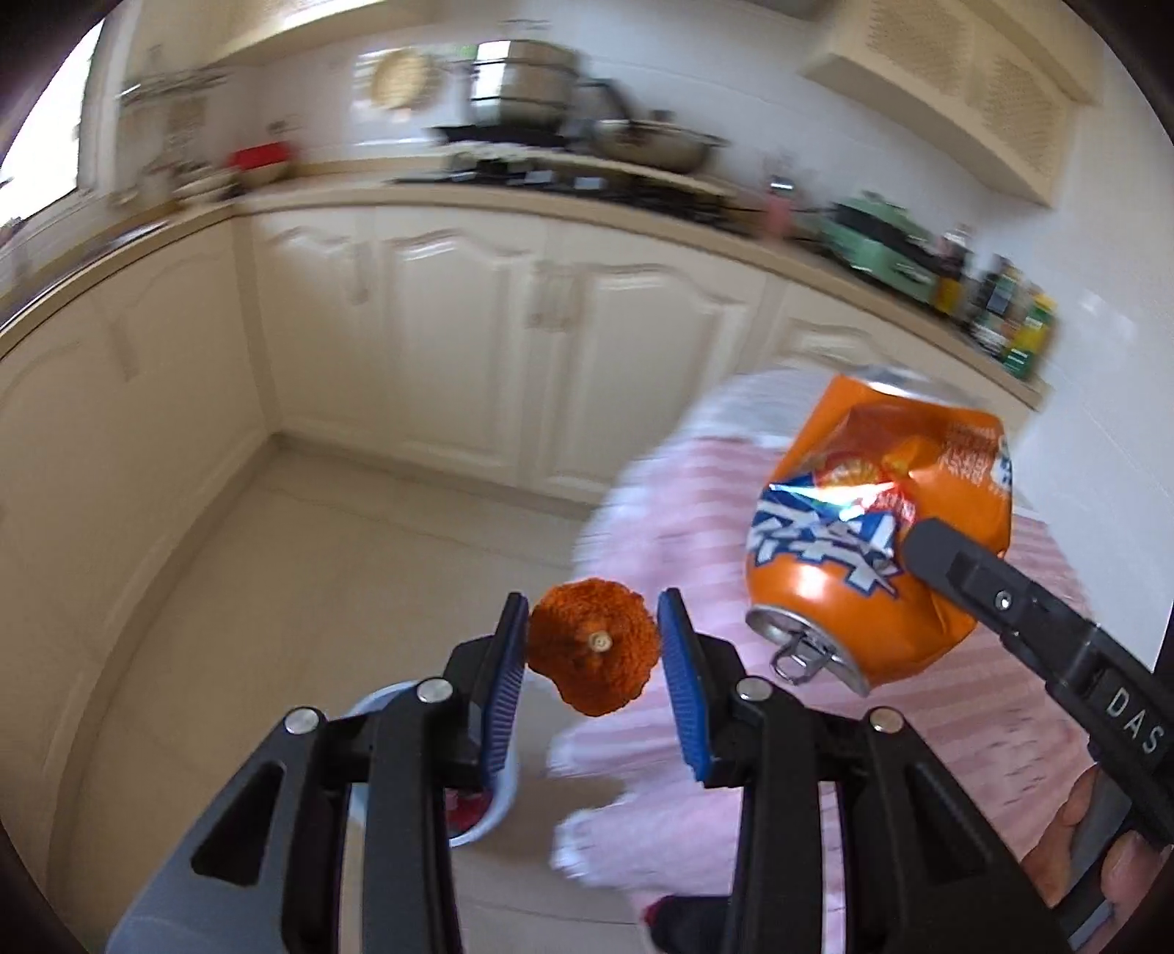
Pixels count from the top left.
The span of the small orange scrap from edge to edge is 3.7 centimeters.
